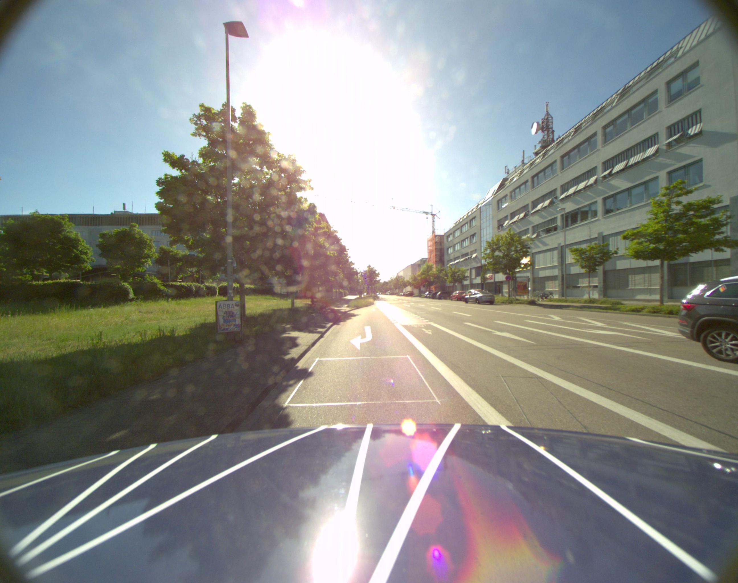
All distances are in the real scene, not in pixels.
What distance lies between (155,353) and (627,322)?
57.5 ft

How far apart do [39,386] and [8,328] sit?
11.8 meters

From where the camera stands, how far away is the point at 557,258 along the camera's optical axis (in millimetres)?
32113

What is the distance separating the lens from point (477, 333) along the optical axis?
9848mm

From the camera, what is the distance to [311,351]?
292 inches

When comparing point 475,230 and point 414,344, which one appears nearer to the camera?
point 414,344

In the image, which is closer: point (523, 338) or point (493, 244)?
point (523, 338)

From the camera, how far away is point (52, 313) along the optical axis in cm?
1726

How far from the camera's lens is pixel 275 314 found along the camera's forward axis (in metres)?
16.9

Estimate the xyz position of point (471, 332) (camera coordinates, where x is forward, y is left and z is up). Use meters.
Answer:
(10.06, -3.94, -1.48)

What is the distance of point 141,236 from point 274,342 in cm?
2772

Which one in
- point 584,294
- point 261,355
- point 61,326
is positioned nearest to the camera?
point 261,355

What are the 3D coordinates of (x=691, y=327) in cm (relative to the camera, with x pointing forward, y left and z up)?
(538, -665, -69)

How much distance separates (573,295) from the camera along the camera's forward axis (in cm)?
3001

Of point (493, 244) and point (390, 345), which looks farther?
point (493, 244)

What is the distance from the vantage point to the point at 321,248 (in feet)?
66.4

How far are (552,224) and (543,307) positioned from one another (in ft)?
54.9

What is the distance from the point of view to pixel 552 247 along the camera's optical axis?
32821 mm

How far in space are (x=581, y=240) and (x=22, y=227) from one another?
54.9 meters

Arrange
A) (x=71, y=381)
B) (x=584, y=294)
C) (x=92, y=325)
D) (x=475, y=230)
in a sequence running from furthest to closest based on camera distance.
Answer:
1. (x=475, y=230)
2. (x=584, y=294)
3. (x=92, y=325)
4. (x=71, y=381)

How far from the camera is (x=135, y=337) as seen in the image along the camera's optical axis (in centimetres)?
871

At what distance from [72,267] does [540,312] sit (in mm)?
43023

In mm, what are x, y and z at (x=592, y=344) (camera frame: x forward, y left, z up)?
(7390, -6320, -1410)
